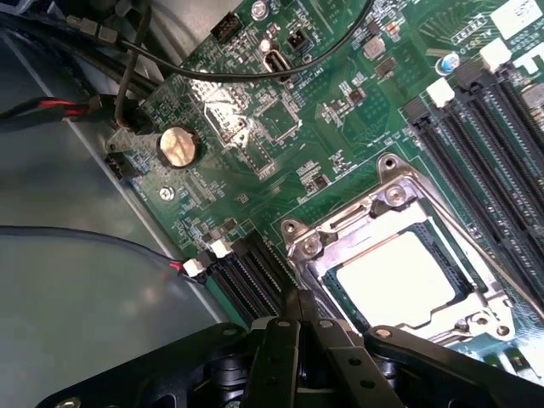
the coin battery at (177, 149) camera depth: 169 mm
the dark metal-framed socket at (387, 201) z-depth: 147 mm
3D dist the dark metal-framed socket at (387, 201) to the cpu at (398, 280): 38 mm
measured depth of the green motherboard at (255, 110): 158 mm
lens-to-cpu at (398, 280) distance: 153 mm
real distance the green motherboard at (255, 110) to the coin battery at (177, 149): 44 mm
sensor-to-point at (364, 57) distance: 140 mm
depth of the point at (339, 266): 162 mm
